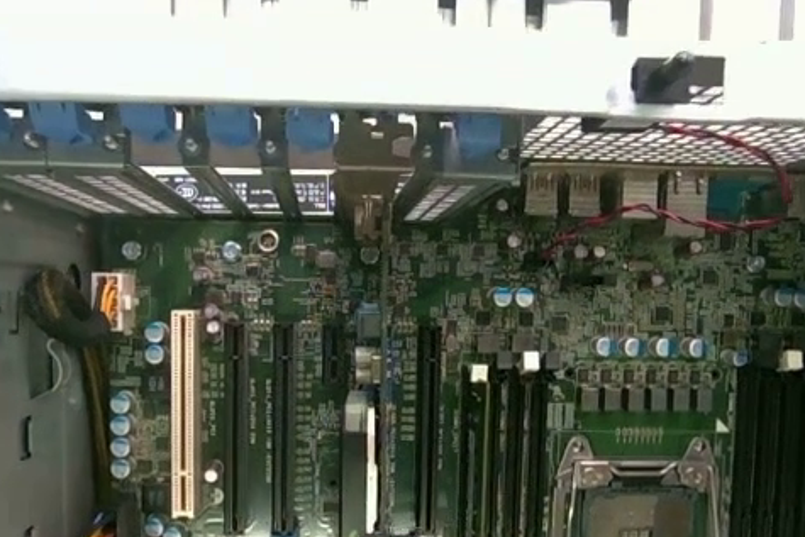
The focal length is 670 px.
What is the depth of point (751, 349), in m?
0.29
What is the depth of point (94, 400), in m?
0.27
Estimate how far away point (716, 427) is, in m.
0.29
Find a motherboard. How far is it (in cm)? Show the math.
Pixel: (502, 381)
Edges: (110, 400), (739, 410)
Apparent size = √((739 − 110)² + (410 − 400)²) = 629 px
Real size ≈ 26.9 cm
Distance = focal length × real size ÷ apparent size = 670 × 26.9 ÷ 629 = 28.7 cm
